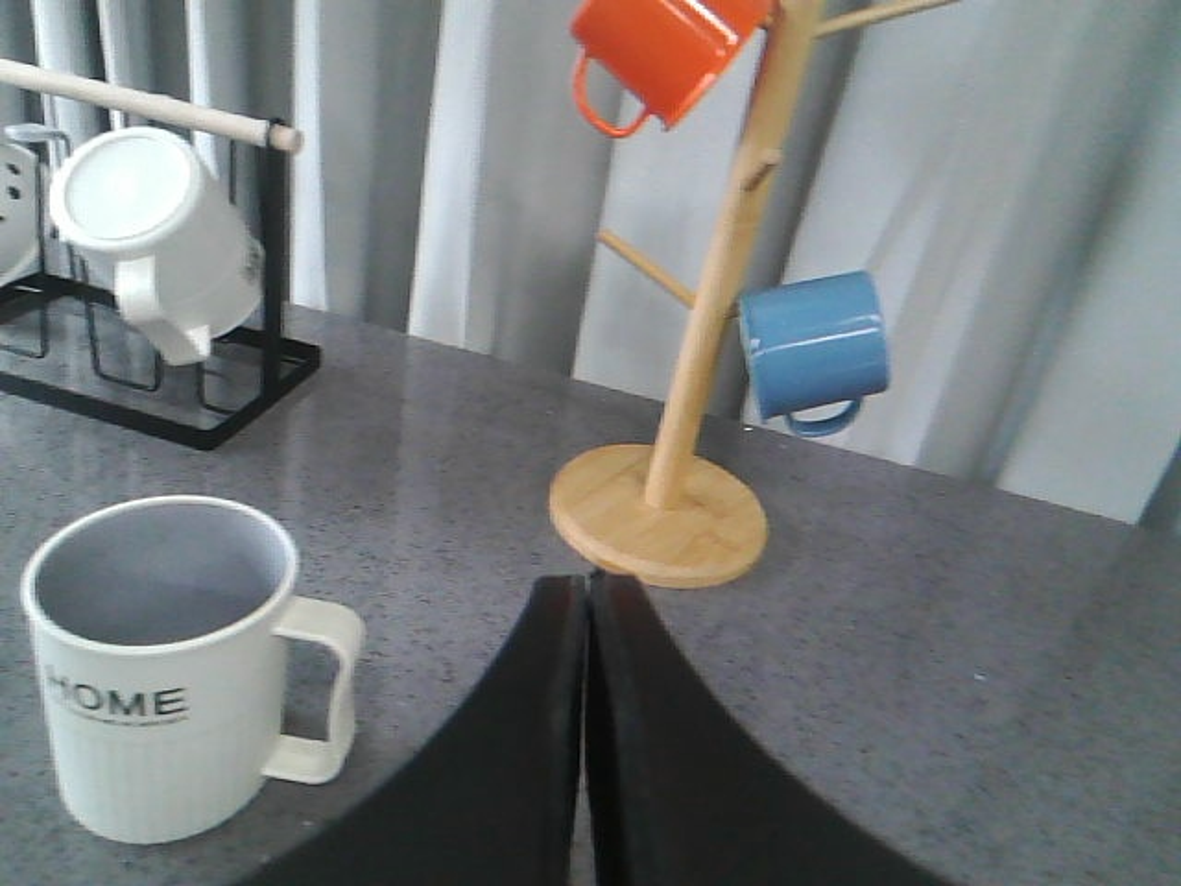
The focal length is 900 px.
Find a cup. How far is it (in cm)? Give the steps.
Pixel: (161, 608)
Endpoints: (170, 497), (231, 814)
Apparent span = √((231 − 170)² + (814 − 497)²) = 323 px
Real span ≈ 11.6 cm
Distance from the camera = focal length × real span / apparent span = 900 × 11.6 / 323 = 32.3 cm
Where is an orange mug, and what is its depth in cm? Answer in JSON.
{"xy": [667, 47], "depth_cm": 40.5}
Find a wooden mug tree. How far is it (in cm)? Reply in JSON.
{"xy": [654, 512], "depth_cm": 52.7}
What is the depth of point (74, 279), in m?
0.66
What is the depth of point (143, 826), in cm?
31.5
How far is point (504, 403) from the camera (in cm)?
63.1
